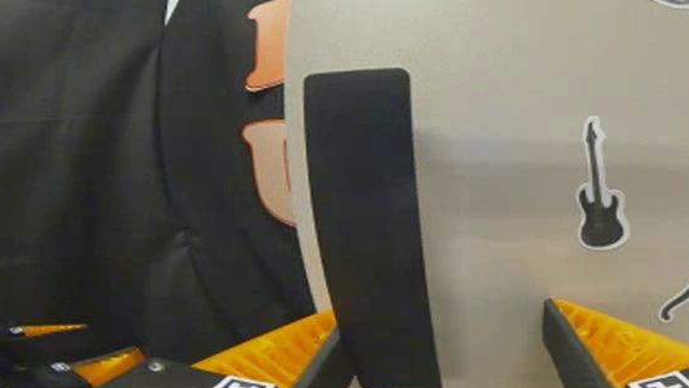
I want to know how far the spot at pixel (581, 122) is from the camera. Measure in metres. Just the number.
0.121
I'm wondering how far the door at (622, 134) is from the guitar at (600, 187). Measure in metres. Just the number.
0.025
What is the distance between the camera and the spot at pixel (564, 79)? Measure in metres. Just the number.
0.121
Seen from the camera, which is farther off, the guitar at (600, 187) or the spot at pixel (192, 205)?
spot at pixel (192, 205)
